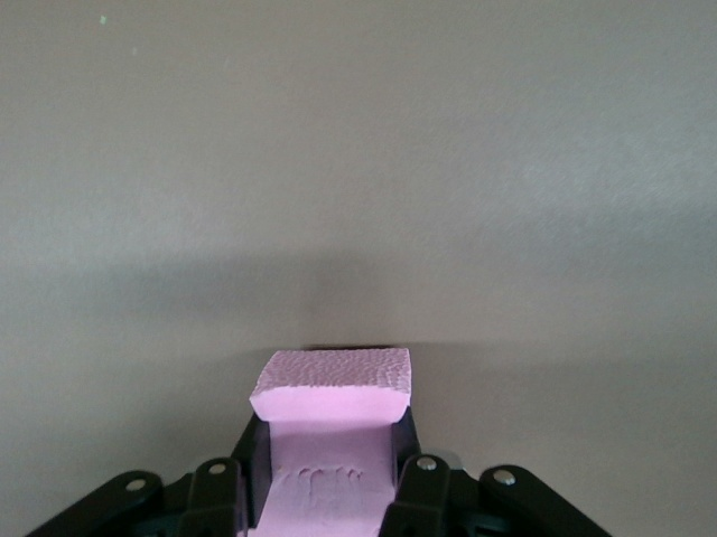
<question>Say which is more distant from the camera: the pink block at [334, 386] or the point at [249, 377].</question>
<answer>the point at [249, 377]</answer>
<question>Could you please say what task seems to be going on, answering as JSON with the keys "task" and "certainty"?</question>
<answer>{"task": "gripping or handling a pink foam-like block over a plain grey surface", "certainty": "moderate, as a single photo does not show whether it is being picked up or put down"}</answer>
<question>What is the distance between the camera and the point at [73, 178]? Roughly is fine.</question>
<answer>22 cm</answer>
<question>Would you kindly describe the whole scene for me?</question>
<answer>A pink, foam-like block with a rough, textured end sits between two black gripper fingers at the bottom of the view. Behind it is a plain, greyish, slightly shiny surface with soft shadows and a few tiny pale specks near the top left. Nothing else stands out in the scene.</answer>
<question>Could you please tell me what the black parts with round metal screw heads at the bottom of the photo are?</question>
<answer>They appear to be the fingers of the gripper that the camera is mounted on.</answer>
